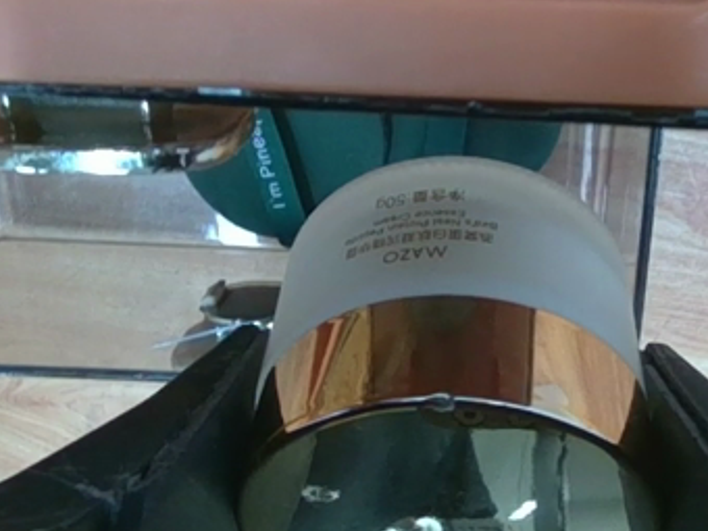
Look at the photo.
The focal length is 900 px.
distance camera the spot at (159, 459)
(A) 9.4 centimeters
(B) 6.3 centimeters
(A)

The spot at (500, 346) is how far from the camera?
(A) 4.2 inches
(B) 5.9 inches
(A)

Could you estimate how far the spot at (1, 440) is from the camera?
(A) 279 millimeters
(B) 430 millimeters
(A)

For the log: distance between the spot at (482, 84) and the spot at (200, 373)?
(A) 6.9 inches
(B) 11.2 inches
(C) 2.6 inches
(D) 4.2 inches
(C)

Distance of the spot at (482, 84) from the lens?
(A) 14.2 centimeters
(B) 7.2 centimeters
(B)

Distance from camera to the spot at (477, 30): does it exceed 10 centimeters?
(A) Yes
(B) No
(B)

